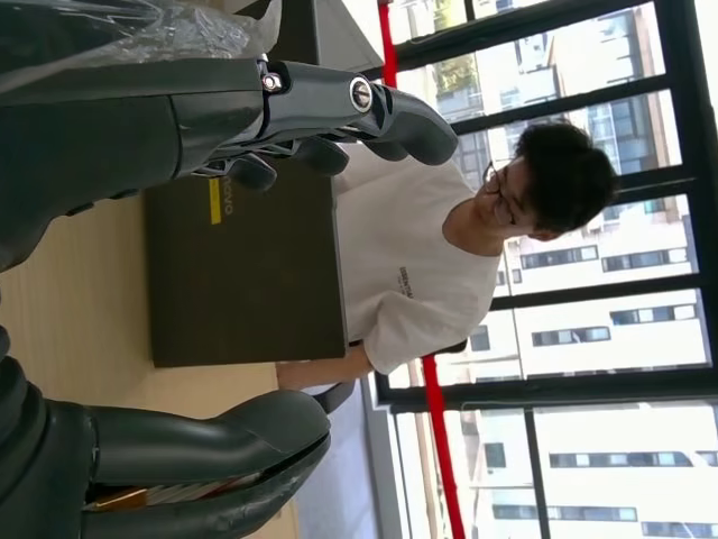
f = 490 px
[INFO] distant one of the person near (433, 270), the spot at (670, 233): spot at (670, 233)
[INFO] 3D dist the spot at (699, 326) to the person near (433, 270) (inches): 87
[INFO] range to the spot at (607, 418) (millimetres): 2792
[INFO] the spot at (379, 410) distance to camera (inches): 105
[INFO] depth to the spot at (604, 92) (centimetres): 254
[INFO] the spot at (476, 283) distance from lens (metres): 0.96
